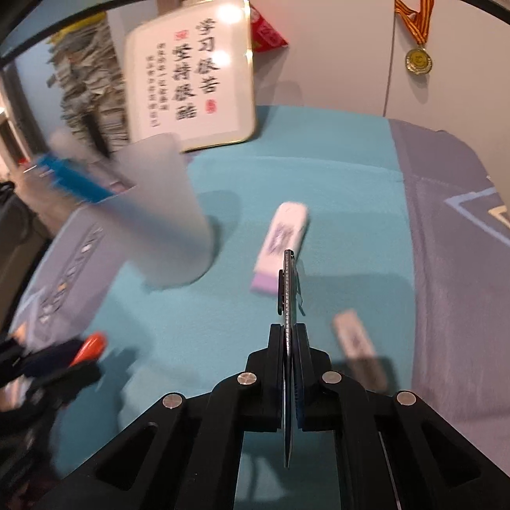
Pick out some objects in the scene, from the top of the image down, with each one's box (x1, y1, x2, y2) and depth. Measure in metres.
white eraser: [251, 202, 308, 295]; 0.174 m
white eraser: [332, 310, 388, 392]; 0.131 m

